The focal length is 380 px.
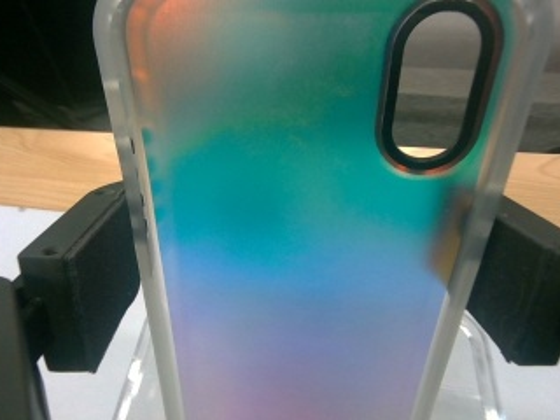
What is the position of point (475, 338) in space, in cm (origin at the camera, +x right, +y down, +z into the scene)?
(9.1, 6.0, 18.1)

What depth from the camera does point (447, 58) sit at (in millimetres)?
1631

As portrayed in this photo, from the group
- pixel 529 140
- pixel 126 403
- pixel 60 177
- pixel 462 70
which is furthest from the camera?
pixel 462 70

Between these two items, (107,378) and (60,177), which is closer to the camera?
(107,378)

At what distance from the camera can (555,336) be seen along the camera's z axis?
7.7 cm

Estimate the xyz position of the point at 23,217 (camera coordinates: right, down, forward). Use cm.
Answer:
(-17.5, 0.5, 24.9)

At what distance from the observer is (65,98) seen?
1325 mm

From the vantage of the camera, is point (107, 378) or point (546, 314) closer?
point (546, 314)

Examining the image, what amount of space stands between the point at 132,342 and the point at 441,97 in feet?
5.088

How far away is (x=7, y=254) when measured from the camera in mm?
231

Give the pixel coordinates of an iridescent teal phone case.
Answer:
(293, 228)

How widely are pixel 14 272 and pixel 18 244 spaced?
0.072ft

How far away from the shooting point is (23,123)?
130.7 cm

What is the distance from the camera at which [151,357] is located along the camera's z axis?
0.185 metres

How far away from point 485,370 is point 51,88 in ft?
4.952

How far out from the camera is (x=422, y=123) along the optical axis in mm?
1410

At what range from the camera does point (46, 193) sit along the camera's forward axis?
29.1 centimetres

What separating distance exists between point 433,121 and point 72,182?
1.356m
